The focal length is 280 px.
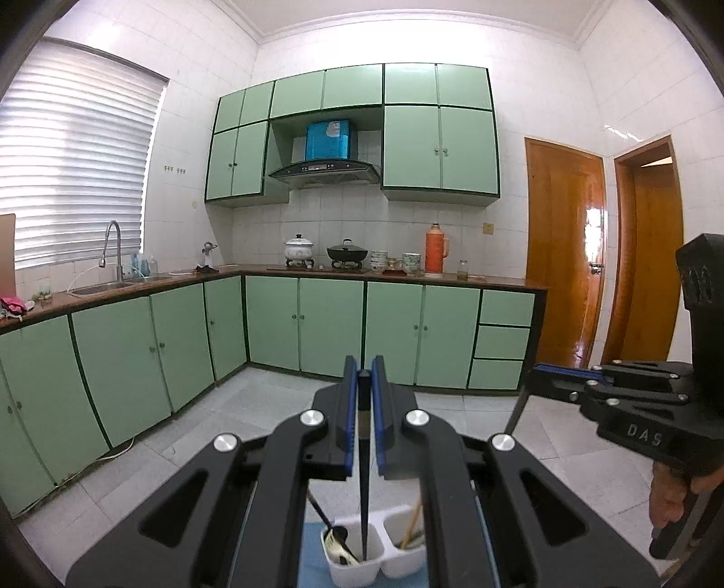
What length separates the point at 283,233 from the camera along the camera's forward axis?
2421 millimetres

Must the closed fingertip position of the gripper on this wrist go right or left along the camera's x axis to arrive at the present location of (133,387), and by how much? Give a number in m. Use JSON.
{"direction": "left", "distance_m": 1.143}

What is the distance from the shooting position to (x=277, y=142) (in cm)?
199.7

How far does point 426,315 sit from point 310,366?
2.990ft

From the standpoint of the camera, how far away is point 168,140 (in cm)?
149.1

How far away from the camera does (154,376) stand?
1119mm

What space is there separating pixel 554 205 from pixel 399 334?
5.708 ft

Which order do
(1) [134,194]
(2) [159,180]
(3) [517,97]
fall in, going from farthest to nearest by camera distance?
(3) [517,97]
(2) [159,180]
(1) [134,194]

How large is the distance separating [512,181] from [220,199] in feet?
8.051

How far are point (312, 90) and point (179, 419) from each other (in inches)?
96.49

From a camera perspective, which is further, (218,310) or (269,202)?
(269,202)

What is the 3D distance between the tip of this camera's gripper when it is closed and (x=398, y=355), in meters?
1.721

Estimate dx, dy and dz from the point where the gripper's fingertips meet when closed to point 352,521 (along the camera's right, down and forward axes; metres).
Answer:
(-0.015, 0.260, 0.147)

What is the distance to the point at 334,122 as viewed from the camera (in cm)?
185.2

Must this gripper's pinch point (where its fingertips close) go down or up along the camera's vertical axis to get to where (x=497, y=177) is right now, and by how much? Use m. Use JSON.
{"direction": "up", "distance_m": 0.822}

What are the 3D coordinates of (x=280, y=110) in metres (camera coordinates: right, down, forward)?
(-0.658, -1.475, 1.768)

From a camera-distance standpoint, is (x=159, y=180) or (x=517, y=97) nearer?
(x=159, y=180)

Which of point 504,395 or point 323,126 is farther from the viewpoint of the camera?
point 323,126

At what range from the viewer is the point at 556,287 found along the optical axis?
199.7cm

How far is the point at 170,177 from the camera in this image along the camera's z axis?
63.68 inches

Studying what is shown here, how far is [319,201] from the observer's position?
7.566ft

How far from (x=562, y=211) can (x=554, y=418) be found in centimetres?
167.2

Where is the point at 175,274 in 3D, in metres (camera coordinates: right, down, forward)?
(-1.306, -0.159, 1.608)

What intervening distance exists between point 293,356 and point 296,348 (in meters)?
0.073

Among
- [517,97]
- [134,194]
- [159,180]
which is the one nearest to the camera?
[134,194]

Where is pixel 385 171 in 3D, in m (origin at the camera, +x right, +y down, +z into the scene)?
(0.146, -0.833, 1.705)

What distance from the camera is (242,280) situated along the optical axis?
1.960m
